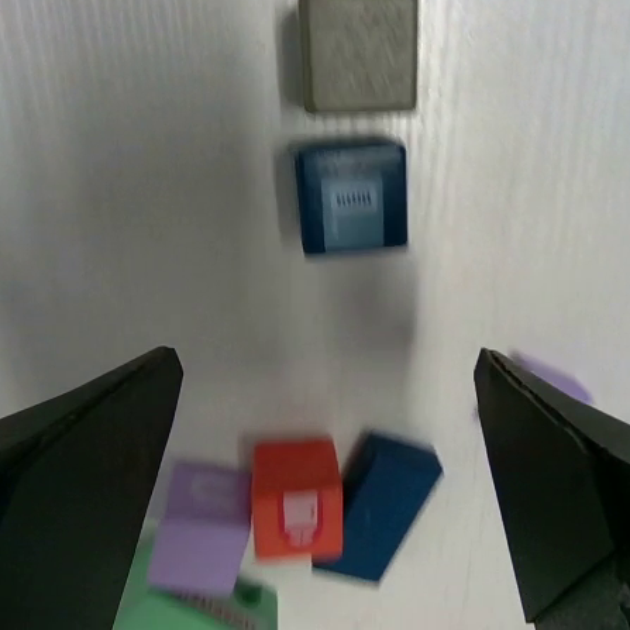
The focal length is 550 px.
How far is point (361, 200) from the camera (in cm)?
14.7
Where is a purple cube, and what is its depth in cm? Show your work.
Pixel: (203, 530)
Edge pixels: (161, 521), (247, 539)
Apparent span = sqrt((247 - 161)^2 + (539 - 521)^2) = 88 px
True span: about 2.9 cm
Distance from the camera = focal length * true span / apparent span = 550 * 2.9 / 88 = 18.1 cm
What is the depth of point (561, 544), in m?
0.092
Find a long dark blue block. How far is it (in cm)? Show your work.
Pixel: (392, 475)
Edge pixels: (342, 574), (409, 442)
Apparent span = sqrt((409 - 342)^2 + (574 - 442)^2) = 148 px
True span: about 5.9 cm
Distance from the camera = focal length * true span / apparent span = 550 * 5.9 / 148 = 21.9 cm
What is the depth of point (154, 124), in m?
0.161
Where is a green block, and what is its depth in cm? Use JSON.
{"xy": [147, 609], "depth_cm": 19.0}
